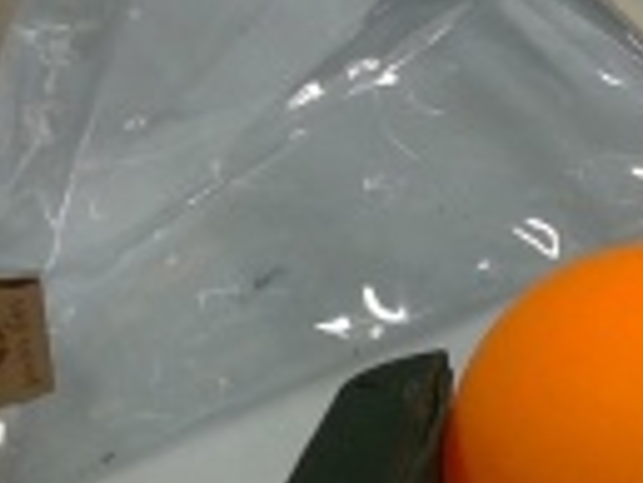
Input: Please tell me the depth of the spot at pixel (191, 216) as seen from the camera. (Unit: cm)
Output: 31.5 cm
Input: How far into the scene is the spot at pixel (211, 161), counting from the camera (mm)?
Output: 329 mm
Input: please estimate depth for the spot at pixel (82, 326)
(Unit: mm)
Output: 291 mm
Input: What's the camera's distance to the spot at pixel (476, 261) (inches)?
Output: 11.8 in
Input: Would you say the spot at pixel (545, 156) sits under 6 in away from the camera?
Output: No
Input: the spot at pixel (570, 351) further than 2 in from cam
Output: Yes
